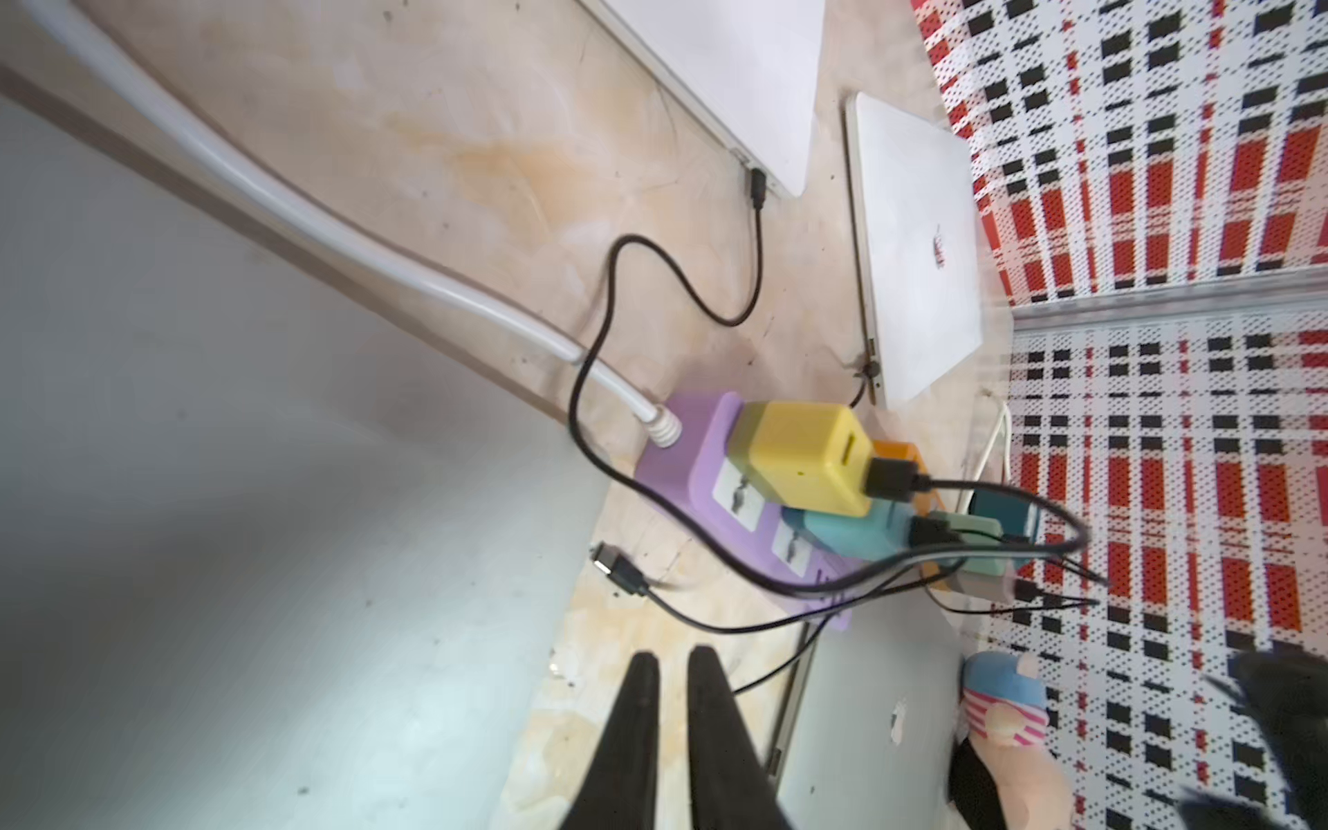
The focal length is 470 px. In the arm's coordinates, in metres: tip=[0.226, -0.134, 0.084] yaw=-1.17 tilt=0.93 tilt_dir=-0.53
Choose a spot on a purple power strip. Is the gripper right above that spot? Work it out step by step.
Purple power strip: pixel (680, 471)
Going straight down, the gripper lands at: (508, 594)
Gap right in the picture ~ 0.063 m
Gap up in the picture ~ 0.031 m
Picture right, in the arm's axes = (cos(yaw), sin(yaw)) = (cos(-1.17), sin(-1.17)) = (0.390, -0.921)
Picture up, in the arm's axes = (-sin(yaw), cos(yaw)) = (0.921, 0.390)
Move = gap right * picture right + gap up * picture up = 0.063 * (0.390, -0.921) + 0.031 * (0.921, 0.390) = (0.053, -0.046) m
Goal = tip + move = (0.226, -0.134) + (0.053, -0.046) = (0.279, -0.180) m
Length of the move = sqrt(0.053**2 + (-0.046)**2) = 0.070 m
Lined up (within 0.02 m)? 0.070 >= 0.02, so no
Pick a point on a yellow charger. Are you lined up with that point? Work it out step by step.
Yellow charger: pixel (799, 445)
Going straight down, the gripper lands at: (508, 594)
Gap right in the picture ~ 0.081 m
Gap up in the picture ~ 0.041 m
Picture right, in the arm's axes = (cos(yaw), sin(yaw)) = (cos(-1.17), sin(-1.17)) = (0.390, -0.921)
Picture up, in the arm's axes = (-sin(yaw), cos(yaw)) = (0.921, 0.390)
Move = gap right * picture right + gap up * picture up = 0.081 * (0.390, -0.921) + 0.041 * (0.921, 0.390) = (0.069, -0.059) m
Goal = tip + move = (0.226, -0.134) + (0.069, -0.059) = (0.295, -0.193) m
Length of the move = sqrt(0.069**2 + (-0.059)**2) = 0.091 m
Lined up (within 0.02 m)? 0.091 >= 0.02, so no
